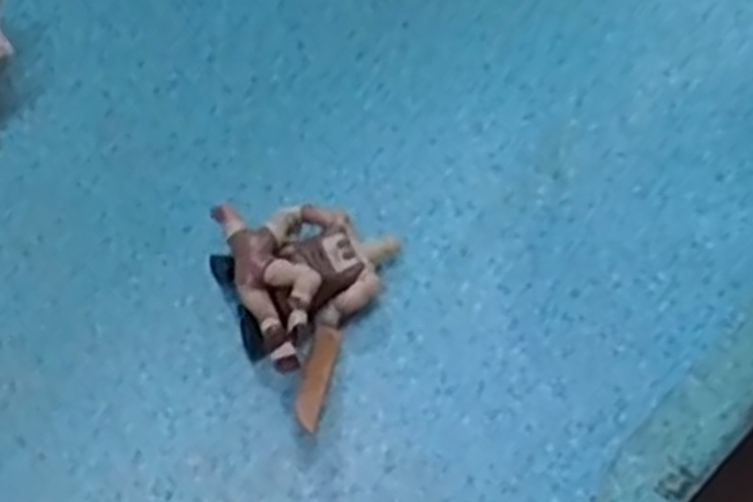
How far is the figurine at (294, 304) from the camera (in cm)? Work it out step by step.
Opposite edges: (304, 204), (306, 435)
True span ~ 7.5 cm
Span in the image = sqrt((306 - 304)**2 + (435 - 204)**2) = 231 px
Focal length ~ 1060 px
Depth = focal length * true span / span in the image = 1060 * 7.5 / 231 = 34.4 cm
